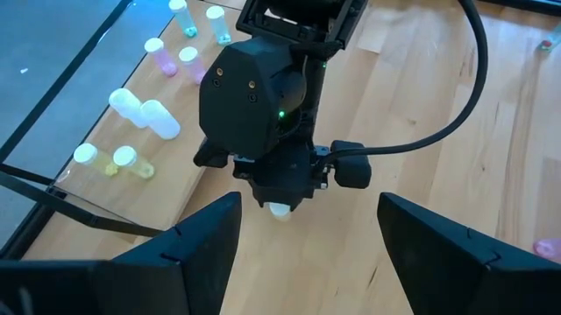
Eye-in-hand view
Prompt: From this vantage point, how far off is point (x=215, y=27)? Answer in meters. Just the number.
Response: 0.452

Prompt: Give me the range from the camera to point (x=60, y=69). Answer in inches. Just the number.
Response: 67.0

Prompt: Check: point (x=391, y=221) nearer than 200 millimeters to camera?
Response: Yep.

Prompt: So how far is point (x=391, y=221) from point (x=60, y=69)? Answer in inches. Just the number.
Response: 86.5

